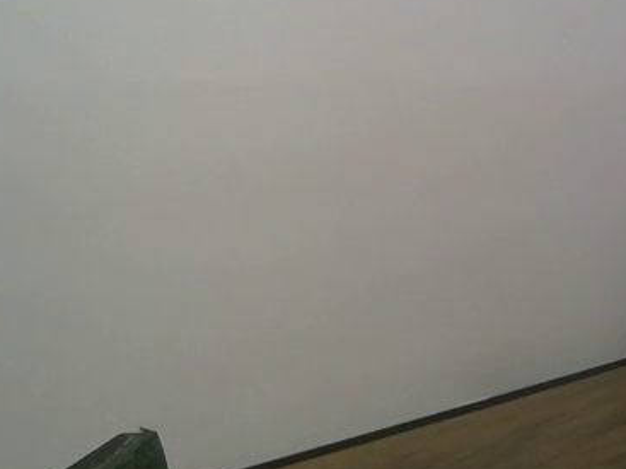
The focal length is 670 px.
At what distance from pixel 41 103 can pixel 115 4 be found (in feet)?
0.325

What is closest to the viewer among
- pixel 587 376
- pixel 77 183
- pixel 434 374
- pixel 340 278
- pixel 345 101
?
pixel 77 183

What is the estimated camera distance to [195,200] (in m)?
0.637

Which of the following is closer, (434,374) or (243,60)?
(243,60)

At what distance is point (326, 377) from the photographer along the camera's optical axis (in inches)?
29.70

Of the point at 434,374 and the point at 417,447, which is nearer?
the point at 417,447

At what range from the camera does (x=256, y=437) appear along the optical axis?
74.0cm

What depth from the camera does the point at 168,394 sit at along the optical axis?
2.248 ft

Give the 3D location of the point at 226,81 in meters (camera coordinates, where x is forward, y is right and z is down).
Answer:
(0.614, -0.077, -0.138)

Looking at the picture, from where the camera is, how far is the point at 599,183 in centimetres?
83.1

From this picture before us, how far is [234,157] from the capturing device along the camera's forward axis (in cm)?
63.9

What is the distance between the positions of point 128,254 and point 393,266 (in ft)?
0.916

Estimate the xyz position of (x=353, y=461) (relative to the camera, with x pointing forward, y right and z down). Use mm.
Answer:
(725, 45, 245)

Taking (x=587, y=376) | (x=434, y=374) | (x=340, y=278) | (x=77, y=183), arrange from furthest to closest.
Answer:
(x=587, y=376)
(x=434, y=374)
(x=340, y=278)
(x=77, y=183)

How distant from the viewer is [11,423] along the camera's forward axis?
635mm

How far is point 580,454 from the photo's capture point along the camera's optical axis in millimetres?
721

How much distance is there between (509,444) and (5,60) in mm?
624

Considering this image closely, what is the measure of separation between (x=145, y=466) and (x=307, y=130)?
0.582 metres

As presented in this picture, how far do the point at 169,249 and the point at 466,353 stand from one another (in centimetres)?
39.7

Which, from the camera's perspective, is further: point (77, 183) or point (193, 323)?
point (193, 323)

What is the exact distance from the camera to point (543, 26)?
0.725 m

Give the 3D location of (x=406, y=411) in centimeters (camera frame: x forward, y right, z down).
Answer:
(81.6, 11.6, 21.8)

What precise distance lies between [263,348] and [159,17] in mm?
338
